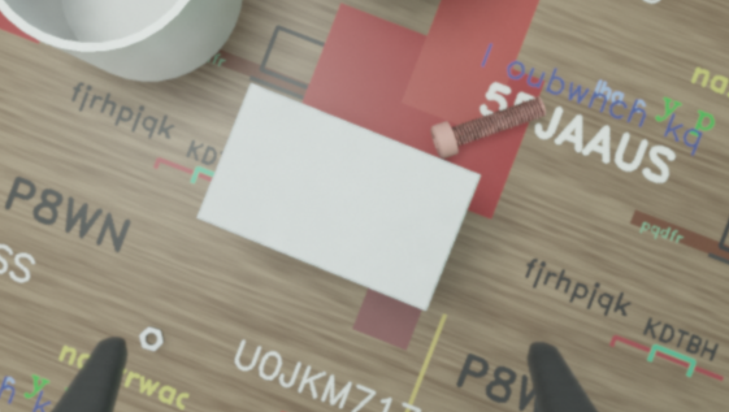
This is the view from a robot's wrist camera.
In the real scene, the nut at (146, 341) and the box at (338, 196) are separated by 14.3 cm, point to point.
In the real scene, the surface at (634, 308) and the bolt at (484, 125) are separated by 11.0 cm, point to point.
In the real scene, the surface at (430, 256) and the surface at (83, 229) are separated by 17.8 cm, point to point.
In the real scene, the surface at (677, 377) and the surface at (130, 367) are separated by 25.3 cm, point to point.
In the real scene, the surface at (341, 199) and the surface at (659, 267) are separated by 17.4 cm, point to point.
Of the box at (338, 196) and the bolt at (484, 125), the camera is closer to the box.
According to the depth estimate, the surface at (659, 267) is 40.0 cm from the camera.
